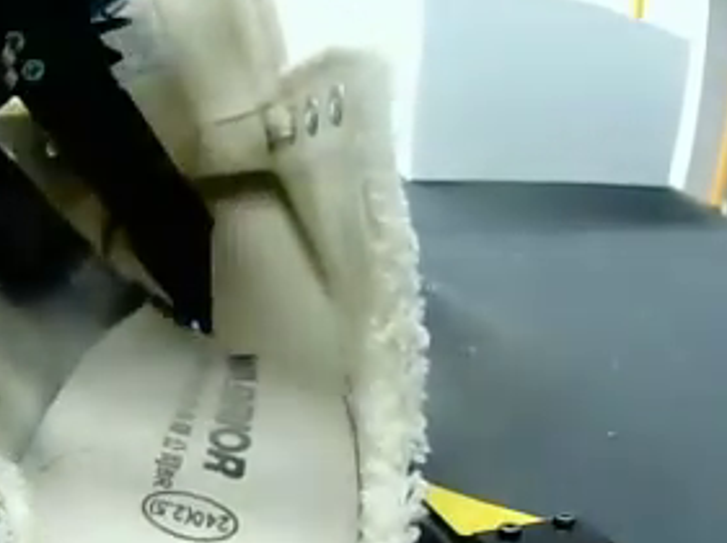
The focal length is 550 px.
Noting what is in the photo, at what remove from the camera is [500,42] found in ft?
1.100

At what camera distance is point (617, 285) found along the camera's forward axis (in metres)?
0.259

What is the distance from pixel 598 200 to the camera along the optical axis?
1.248ft

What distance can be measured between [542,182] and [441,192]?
0.335 ft

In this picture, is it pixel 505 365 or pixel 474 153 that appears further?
pixel 474 153

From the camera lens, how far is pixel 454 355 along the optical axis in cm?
19.1

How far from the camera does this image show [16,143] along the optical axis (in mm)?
102

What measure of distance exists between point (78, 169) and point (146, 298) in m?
0.047

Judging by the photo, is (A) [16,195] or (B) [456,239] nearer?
(A) [16,195]

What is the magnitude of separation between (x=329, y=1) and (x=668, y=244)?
1.263m

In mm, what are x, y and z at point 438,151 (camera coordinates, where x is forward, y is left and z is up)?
(358, -52, 79)

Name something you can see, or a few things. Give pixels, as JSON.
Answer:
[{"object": "insole", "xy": [177, 466]}]

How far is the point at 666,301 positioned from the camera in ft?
0.827

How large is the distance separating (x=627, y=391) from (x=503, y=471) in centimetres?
7.2

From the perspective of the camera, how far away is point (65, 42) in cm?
9.0

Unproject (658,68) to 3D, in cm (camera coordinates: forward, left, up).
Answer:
(39.4, -26.1, 16.8)

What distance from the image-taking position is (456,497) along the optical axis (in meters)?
0.103

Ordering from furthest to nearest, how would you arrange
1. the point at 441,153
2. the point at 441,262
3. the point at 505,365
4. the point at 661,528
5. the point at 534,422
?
the point at 441,153, the point at 441,262, the point at 505,365, the point at 534,422, the point at 661,528
